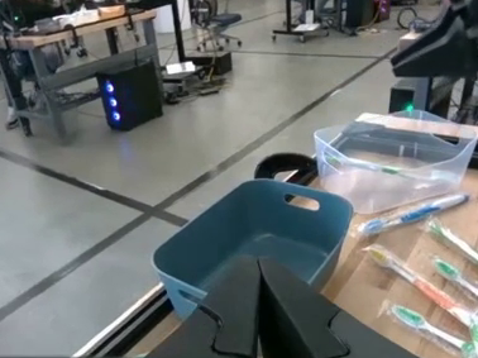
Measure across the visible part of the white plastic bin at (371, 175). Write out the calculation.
Actual span ≈ 22.5 cm
Opposite edges: (321, 177), (477, 134)
Span in the image = √((477 − 321)² + (177 − 134)²) = 162 px
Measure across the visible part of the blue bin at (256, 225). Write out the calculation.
Actual span ≈ 21.7 cm
Opposite edges: (155, 262), (349, 220)
Span in the image = √((349 − 155)² + (262 − 220)²) = 198 px
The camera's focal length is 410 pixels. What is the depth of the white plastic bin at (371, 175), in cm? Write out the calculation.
Distance = focal length × actual span ÷ span in the image = 410 × 22.5 ÷ 162 = 56.9 cm
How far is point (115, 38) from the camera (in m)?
3.76
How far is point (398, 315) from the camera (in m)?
0.40
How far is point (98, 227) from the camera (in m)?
2.26
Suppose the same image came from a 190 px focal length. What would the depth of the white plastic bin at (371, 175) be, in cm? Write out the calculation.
Distance = focal length × actual span ÷ span in the image = 190 × 22.5 ÷ 162 = 26.4 cm
